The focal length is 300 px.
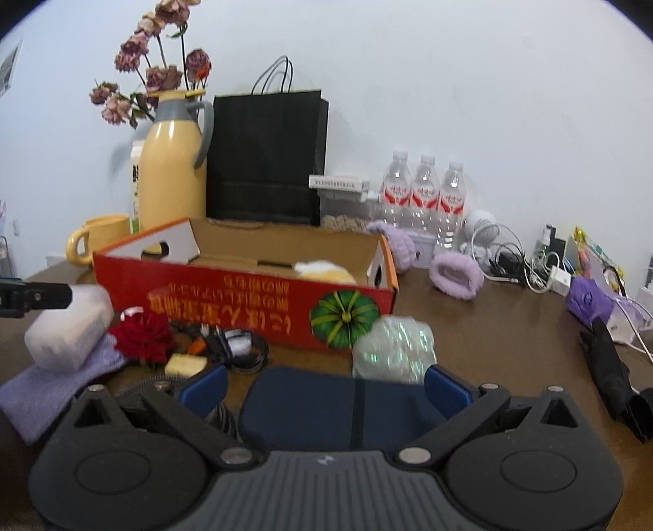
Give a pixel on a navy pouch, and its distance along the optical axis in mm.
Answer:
[327, 409], 173 mm

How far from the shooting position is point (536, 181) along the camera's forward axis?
0.58 metres

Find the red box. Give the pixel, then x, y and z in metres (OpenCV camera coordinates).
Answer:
(245,302), at (-0.072, 0.007, 0.263)

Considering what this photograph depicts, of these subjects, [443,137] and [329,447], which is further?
[443,137]

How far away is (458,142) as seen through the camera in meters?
0.59

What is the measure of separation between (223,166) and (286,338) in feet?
1.61

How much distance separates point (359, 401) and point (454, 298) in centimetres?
32.2

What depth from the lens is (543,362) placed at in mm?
283

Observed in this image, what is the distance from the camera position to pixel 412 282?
0.49 meters

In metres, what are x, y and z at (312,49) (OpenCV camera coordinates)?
(-0.035, -0.586, 0.550)

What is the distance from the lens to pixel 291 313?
0.859 ft

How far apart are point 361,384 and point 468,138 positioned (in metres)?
0.65

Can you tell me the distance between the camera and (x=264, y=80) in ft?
1.95

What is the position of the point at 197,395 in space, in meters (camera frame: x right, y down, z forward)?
(-0.047, 0.037, 0.100)

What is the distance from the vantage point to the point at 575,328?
0.37 metres

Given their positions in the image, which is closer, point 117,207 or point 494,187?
point 494,187

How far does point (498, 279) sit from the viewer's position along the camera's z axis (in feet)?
1.82

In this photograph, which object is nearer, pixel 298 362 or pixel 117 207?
pixel 298 362

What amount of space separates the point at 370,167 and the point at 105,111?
24.83 inches
